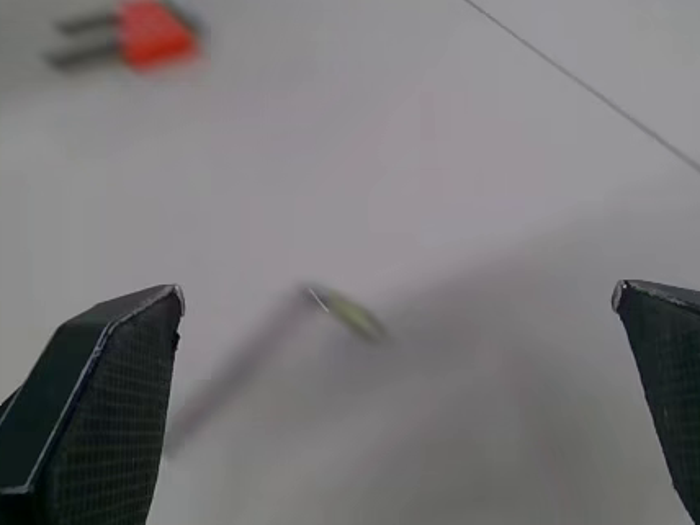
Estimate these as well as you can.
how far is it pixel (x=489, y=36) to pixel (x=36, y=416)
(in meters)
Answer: Best guess: 0.274 m.
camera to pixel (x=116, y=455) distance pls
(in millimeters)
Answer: Roughly 73 mm from the viewpoint.
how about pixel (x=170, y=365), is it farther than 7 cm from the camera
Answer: Yes
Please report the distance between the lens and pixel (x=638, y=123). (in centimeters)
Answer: Depth: 25.8 cm.
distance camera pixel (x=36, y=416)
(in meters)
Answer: Somewhere near 0.062 m.
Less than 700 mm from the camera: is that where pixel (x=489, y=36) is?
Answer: Yes
